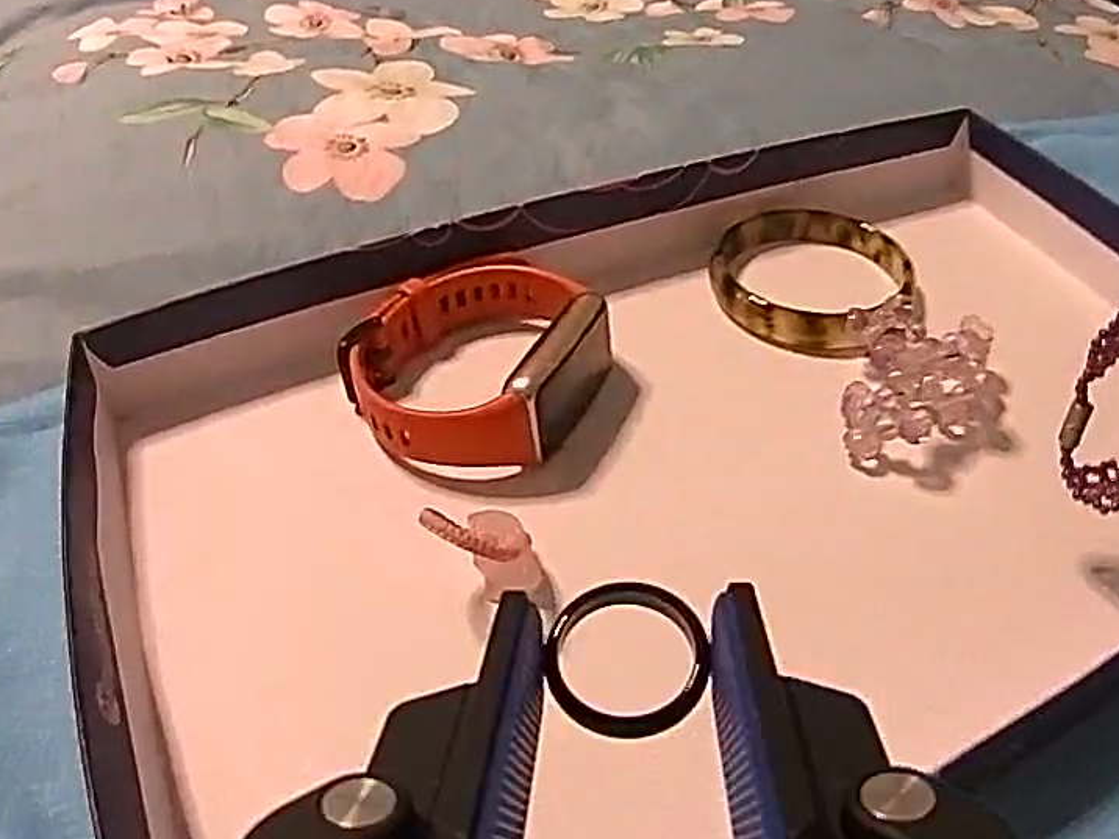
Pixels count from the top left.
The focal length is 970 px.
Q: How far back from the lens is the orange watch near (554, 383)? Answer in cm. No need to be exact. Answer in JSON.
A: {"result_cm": 22}
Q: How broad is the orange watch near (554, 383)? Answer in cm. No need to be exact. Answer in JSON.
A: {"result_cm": 7}
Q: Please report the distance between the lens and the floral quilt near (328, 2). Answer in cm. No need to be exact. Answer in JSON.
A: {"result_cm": 72}
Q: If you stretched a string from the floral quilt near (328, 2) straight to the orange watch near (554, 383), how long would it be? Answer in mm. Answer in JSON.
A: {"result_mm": 630}
